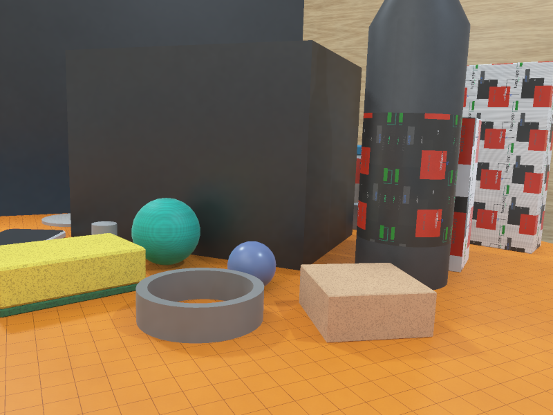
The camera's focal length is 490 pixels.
Between the point at (456, 234) and the point at (106, 271), which is further from where the shot was taken?
the point at (456, 234)

How far into the scene is the ball at (254, 261), counting from the camera?
15.9 inches

Estimate depth: the box at (366, 302).
12.8 inches

From where the camera stands, is the point at (395, 270) or the point at (360, 235) closer?
the point at (395, 270)

Estimate the camera's range to the point at (501, 220).
24.0 inches

